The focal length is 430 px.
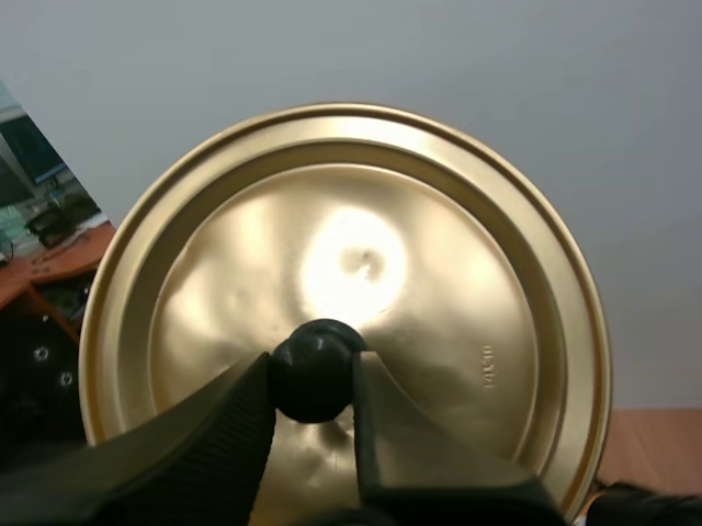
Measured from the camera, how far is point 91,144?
451 millimetres

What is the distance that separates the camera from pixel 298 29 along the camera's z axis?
350 millimetres

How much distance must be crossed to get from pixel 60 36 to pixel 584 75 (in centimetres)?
46.8

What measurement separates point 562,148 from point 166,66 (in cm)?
36.2

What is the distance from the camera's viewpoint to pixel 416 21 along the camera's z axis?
33.2 cm

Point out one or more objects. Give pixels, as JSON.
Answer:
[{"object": "knob", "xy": [313, 367]}]

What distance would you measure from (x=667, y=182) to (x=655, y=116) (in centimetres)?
6.2

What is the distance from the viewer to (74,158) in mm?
464

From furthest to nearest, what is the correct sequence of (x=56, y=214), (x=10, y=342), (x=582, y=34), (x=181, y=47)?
(x=56, y=214) > (x=10, y=342) > (x=181, y=47) > (x=582, y=34)

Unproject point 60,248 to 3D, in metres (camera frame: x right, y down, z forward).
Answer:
(-1.434, -0.067, 2.034)

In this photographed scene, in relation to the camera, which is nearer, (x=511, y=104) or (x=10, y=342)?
(x=511, y=104)

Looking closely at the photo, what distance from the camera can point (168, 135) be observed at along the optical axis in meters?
0.428

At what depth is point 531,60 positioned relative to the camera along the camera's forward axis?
13.12 inches

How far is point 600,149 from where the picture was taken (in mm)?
362

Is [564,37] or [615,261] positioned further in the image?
[615,261]

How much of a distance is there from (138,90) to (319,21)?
0.635 feet

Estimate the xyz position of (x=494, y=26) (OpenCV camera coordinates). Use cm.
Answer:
(10.4, -18.1, 32.5)

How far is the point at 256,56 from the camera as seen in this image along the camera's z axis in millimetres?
368
